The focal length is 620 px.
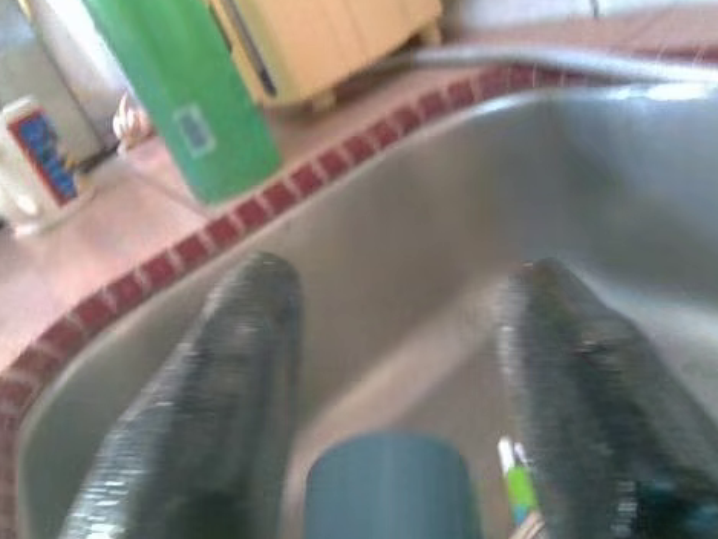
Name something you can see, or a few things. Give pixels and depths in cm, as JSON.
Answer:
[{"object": "cup", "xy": [383, 525], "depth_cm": 23.7}]

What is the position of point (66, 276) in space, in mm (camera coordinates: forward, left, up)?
(366, 174, -4)

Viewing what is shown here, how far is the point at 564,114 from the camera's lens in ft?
1.094

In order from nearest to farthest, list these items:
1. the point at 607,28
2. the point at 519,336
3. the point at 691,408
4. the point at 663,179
the point at 691,408 → the point at 519,336 → the point at 663,179 → the point at 607,28

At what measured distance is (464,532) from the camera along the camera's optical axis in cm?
24.1

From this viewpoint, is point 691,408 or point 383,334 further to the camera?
point 383,334

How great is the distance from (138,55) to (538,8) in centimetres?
26.6

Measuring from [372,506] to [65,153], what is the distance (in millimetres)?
401

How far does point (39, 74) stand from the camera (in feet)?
2.144

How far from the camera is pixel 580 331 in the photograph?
0.075 meters

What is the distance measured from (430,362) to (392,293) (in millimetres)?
52

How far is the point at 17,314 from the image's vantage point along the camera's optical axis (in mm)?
342

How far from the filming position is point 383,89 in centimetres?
43.3

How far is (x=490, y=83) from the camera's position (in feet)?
1.205

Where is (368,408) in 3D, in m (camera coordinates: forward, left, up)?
(0.383, -0.005, -0.085)

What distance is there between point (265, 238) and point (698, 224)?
0.737 ft

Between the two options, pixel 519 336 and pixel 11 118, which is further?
pixel 11 118

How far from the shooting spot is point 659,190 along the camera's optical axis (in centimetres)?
31.0
